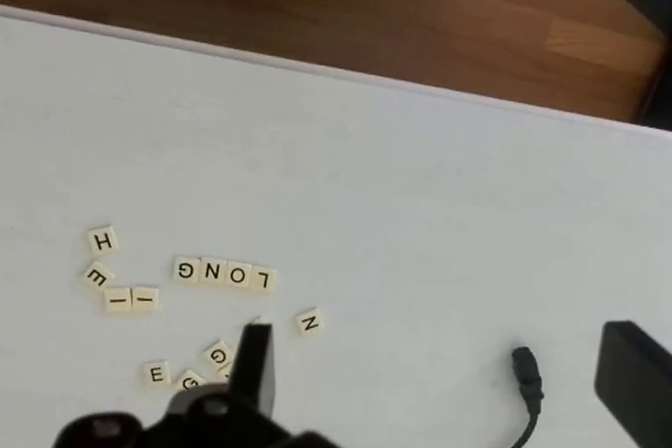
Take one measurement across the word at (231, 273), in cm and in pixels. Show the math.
Physical size ≈ 7.5 cm
Edges: (174, 267), (275, 279)
Size in the image = √((275 - 174)² + (279 - 267)²) = 102 px
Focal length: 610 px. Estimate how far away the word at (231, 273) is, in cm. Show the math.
Depth = focal length × physical size / size in the image = 610 × 7.5 / 102 = 44.9 cm
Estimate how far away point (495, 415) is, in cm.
52.6
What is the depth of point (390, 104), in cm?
43.6
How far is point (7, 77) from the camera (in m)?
0.402
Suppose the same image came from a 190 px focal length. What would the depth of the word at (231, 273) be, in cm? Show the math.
Depth = focal length × physical size / size in the image = 190 × 7.5 / 102 = 14.0 cm
